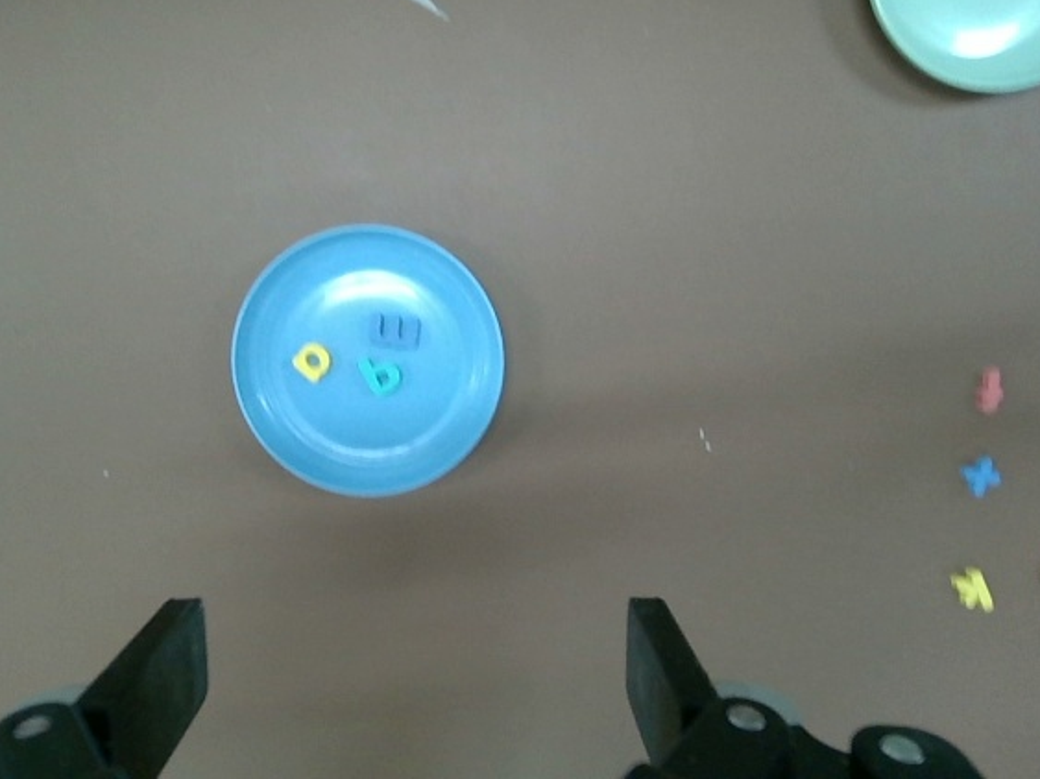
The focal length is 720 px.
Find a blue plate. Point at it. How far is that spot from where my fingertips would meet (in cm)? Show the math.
Where the fingertips would meet: pixel (418, 614), depth: about 16.4 cm
Blue plate: pixel (366, 340), depth: about 53.7 cm
Forward = object depth - fingertip depth = 53.7 - 16.4 = 37.3 cm
Right of the fingertips: about -6.2 cm
Down from the fingertips: about -6.5 cm
Distance = sqrt(forward^2 + right^2 + down^2) = sqrt(37.3^2 + (-6.2)^2 + (-6.5)^2) = 38.4 cm
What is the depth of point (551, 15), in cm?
52.6
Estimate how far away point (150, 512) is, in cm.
55.0
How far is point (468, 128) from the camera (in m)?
0.532
